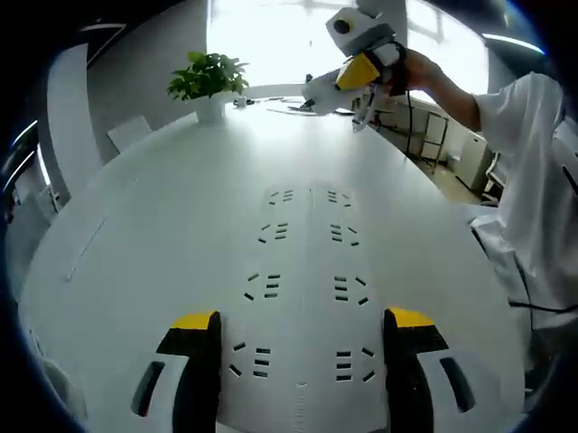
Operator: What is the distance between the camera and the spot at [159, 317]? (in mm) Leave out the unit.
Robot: 111
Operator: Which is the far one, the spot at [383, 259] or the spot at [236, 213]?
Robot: spot at [236, 213]
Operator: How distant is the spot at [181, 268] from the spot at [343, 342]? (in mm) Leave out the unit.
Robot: 149
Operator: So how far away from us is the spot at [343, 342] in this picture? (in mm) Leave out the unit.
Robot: 81
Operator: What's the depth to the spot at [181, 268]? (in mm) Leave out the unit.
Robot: 149
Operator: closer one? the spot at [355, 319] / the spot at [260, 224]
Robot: spot at [355, 319]
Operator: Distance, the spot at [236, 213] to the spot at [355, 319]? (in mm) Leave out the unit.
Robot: 164
